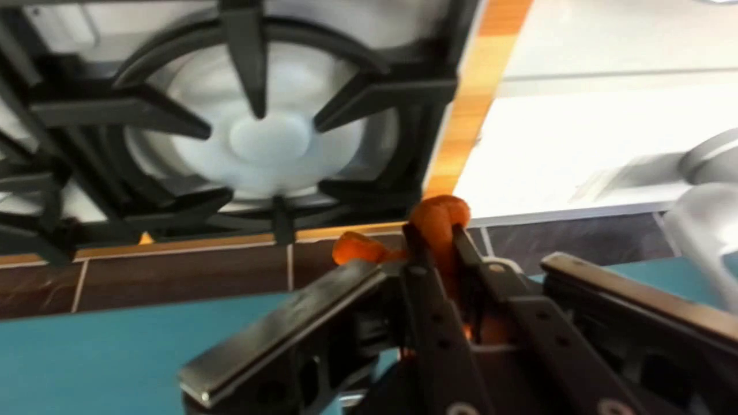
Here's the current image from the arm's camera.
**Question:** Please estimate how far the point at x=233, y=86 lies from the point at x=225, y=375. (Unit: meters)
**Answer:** approx. 0.090 m

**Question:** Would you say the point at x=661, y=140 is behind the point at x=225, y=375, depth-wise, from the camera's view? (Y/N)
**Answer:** Y

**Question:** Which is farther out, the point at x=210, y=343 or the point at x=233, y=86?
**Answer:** the point at x=210, y=343

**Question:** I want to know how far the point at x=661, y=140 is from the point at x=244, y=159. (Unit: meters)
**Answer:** approx. 0.214 m

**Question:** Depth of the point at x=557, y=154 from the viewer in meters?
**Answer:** approx. 0.227 m

